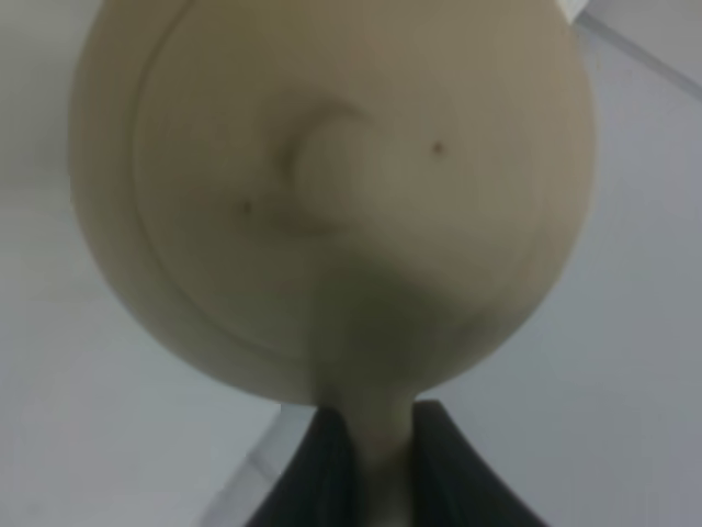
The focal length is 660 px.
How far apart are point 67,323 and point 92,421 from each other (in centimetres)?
8.0

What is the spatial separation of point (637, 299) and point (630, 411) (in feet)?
0.245

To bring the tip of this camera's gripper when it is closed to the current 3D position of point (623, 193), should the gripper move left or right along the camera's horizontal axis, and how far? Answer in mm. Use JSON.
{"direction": "right", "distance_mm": 166}

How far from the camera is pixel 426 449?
9.6 centimetres

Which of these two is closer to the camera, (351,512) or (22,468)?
(351,512)

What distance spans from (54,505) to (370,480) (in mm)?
266

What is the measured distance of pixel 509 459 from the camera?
0.472 meters

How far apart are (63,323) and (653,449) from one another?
371 millimetres

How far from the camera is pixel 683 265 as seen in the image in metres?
0.408

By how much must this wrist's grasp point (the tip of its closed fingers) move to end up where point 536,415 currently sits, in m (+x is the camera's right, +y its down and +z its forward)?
(0.126, 0.072, 0.341)

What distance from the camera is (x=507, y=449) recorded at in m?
0.471

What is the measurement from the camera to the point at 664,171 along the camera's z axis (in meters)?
0.403

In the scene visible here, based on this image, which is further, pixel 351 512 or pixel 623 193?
pixel 623 193

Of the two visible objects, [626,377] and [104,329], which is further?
[626,377]

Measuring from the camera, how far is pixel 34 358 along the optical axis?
23.1 cm

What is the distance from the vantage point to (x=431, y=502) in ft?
0.296

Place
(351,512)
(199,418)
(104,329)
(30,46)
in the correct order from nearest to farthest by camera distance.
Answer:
(351,512) < (30,46) < (104,329) < (199,418)

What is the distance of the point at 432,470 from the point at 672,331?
1.242 feet

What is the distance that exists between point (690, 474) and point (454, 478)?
40.4 centimetres

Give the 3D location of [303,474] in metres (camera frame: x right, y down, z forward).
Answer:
(-0.006, 0.028, 0.091)

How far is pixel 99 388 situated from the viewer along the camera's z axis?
0.278m

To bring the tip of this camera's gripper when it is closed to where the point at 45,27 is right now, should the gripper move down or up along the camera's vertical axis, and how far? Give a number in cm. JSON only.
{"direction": "up", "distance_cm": 8.5}

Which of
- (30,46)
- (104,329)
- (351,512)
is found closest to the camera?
(351,512)

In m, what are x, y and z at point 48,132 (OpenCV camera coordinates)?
(-0.076, -0.034, 0.169)

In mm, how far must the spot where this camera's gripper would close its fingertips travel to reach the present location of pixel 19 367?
159

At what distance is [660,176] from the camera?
404 millimetres

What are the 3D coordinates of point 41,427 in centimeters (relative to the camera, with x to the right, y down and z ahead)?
(-12.2, 6.3, 26.5)
